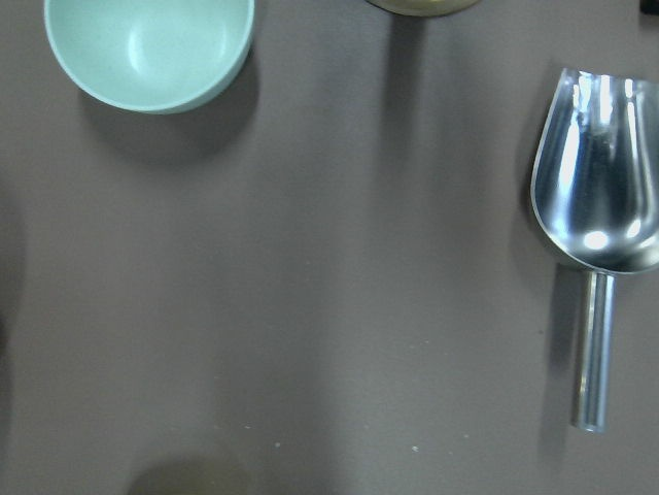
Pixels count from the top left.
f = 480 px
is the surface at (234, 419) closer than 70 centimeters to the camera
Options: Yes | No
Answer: Yes
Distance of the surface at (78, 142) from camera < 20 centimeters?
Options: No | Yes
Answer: No
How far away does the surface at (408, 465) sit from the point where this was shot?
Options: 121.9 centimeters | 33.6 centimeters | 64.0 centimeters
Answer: 33.6 centimeters
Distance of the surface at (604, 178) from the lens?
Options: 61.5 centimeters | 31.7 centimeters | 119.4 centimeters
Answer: 31.7 centimeters
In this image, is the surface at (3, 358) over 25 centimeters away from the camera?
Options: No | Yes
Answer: Yes
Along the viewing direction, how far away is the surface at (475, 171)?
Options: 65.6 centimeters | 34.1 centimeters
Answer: 34.1 centimeters
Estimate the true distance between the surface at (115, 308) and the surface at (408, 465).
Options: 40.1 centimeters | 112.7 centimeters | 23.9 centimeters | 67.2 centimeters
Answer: 23.9 centimeters
